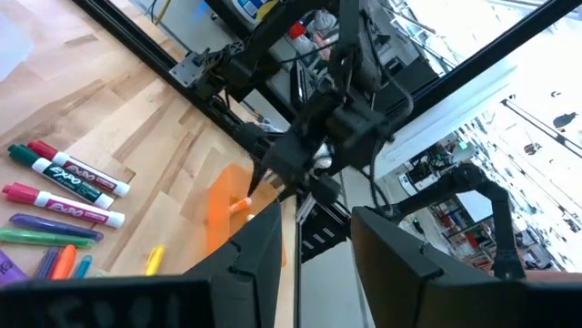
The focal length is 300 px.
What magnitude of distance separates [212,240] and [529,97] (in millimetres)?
4473

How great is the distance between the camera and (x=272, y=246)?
0.08m

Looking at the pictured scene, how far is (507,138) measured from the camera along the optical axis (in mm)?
3834

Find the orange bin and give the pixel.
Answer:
(235, 205)

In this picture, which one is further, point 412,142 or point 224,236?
point 412,142

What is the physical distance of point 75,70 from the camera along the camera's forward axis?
0.47 meters

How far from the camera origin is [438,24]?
4.05 metres

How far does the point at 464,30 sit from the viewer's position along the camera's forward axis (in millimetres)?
3791

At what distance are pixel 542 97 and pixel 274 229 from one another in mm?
4604

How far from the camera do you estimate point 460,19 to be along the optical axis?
383.6 cm

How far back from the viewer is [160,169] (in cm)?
48.9

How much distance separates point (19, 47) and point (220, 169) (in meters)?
0.35

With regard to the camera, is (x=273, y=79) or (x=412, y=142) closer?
(x=273, y=79)

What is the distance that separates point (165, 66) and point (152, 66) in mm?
25

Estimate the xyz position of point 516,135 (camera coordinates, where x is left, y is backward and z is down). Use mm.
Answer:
(-2889, -3765, -422)

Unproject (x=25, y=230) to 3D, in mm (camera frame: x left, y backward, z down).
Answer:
(269, -292, 63)

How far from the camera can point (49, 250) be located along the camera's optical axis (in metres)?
0.30

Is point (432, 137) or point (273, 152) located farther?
point (432, 137)
